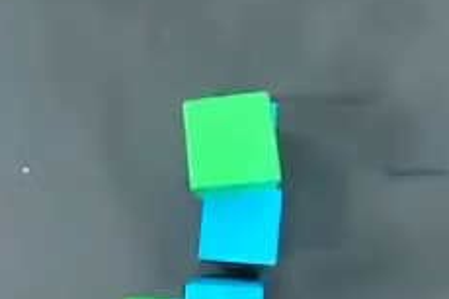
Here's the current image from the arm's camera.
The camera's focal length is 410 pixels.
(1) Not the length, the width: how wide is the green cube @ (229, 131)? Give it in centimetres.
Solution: 3.0
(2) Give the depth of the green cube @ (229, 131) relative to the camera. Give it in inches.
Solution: 5.2
